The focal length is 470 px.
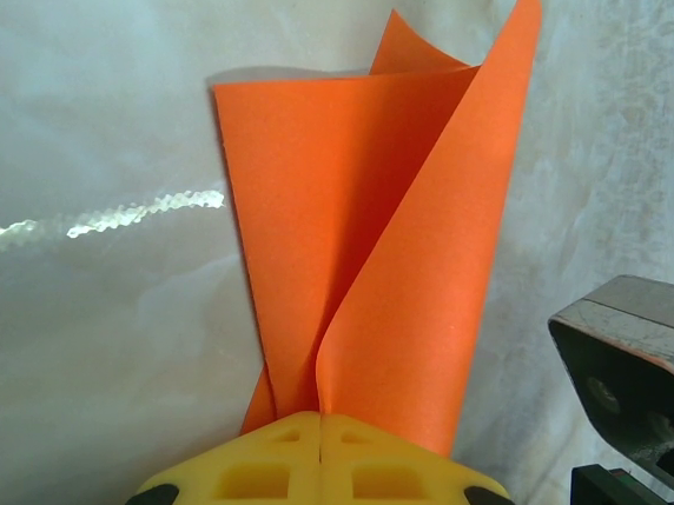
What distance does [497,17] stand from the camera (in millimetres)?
144

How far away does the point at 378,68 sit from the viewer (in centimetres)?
10.2

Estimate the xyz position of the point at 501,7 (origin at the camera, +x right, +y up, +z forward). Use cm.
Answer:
(5.0, 7.5, 14.5)

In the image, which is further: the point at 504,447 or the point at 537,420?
the point at 537,420

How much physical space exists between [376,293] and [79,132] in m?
0.056

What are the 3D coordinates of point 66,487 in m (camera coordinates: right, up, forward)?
(-0.037, -0.033, 0.061)

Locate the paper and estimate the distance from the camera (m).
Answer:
[383,240], 0.089 m

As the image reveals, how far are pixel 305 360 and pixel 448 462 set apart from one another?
31mm

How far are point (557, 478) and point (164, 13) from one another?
247 mm

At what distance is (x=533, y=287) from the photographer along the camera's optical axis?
0.588 ft

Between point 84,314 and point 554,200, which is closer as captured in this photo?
point 84,314

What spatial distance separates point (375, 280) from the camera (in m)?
0.089

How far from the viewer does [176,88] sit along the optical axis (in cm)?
7.0

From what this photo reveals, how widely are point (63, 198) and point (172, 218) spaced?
0.016m

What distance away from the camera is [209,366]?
7.7 centimetres

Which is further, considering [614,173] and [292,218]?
[614,173]

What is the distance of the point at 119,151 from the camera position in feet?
0.210

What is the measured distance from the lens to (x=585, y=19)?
0.200 metres
